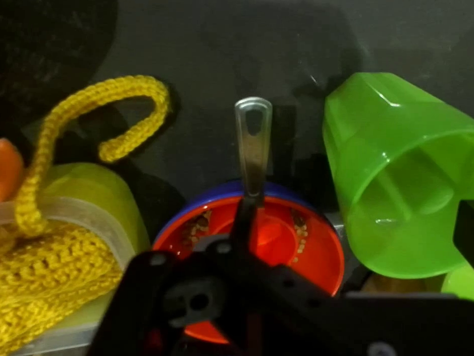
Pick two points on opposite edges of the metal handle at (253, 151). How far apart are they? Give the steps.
Actual span ≈ 1.7 cm
Opposite edges: (239, 151), (268, 151)
Span in the image = 268 - 239 = 29 px
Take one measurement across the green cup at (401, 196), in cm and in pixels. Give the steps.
Actual span ≈ 8.5 cm
Opposite edges: (364, 264), (451, 106)
Span in the image = sqrt((451 - 364)^2 + (264 - 106)^2) = 180 px
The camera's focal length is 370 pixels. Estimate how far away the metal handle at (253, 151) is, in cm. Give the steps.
Distance from the camera = focal length * actual span / span in the image = 370 * 1.7 / 29 = 21.7 cm
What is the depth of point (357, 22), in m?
0.230
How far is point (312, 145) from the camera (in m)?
0.272
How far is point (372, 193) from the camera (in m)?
0.233
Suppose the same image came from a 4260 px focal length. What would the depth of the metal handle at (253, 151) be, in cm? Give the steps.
Distance from the camera = focal length * actual span / span in the image = 4260 * 1.7 / 29 = 249.7 cm
